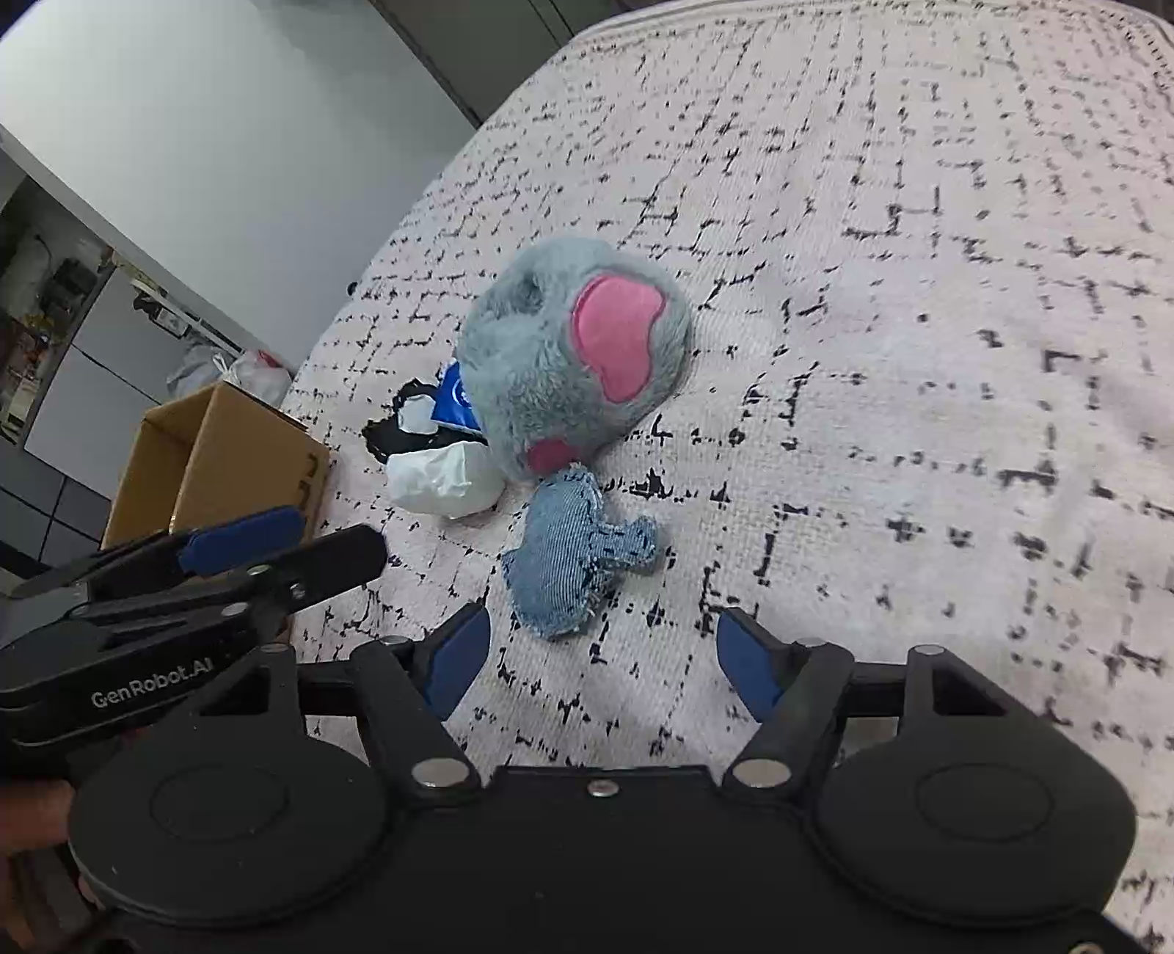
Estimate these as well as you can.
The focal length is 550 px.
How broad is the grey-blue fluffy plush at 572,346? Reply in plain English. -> About 9.6 centimetres, judging by the image.
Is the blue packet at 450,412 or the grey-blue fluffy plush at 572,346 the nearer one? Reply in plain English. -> the grey-blue fluffy plush
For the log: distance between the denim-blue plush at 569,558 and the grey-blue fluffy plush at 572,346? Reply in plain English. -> I get 7.3 centimetres.
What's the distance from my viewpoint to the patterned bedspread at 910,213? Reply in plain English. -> About 18.6 centimetres.
